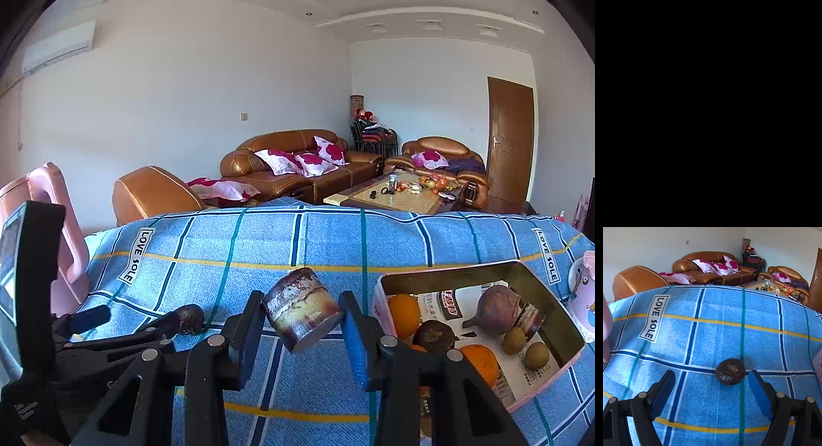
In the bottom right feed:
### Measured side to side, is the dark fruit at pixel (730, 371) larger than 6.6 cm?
no

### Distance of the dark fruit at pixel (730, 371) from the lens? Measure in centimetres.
12.9 cm

